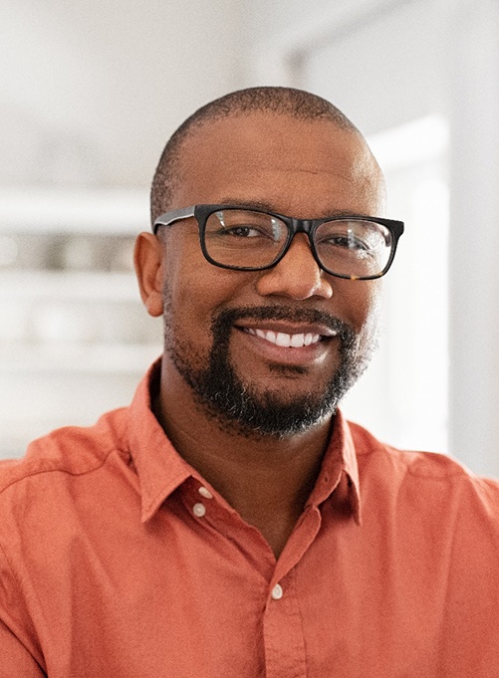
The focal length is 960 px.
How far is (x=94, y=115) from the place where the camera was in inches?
158

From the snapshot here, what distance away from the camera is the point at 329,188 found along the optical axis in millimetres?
1284

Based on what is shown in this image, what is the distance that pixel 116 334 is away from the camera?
12.8 ft

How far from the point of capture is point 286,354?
125cm

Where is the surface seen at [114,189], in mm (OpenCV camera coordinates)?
(-569, -627, 4035)

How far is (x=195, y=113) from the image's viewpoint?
1.43m

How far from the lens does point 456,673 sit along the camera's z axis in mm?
1270

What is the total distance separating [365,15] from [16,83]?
5.11 feet

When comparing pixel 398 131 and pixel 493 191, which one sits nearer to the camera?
pixel 493 191

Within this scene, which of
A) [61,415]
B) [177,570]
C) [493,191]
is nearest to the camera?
[177,570]

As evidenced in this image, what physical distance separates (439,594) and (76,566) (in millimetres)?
484

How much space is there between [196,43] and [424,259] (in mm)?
1598

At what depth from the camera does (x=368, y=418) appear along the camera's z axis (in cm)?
346

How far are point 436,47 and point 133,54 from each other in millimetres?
1635

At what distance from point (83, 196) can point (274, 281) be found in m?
2.67

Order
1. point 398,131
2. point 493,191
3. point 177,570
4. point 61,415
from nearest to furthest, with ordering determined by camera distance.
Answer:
point 177,570
point 493,191
point 398,131
point 61,415

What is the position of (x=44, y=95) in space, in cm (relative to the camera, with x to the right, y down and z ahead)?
(-85, -101, 397)

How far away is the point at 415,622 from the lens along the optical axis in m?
1.26

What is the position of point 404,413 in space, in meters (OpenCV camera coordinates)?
(0.53, 0.25, 3.28)

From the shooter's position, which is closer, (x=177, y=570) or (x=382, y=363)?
(x=177, y=570)

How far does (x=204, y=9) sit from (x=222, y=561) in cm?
337

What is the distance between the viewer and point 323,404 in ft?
4.17
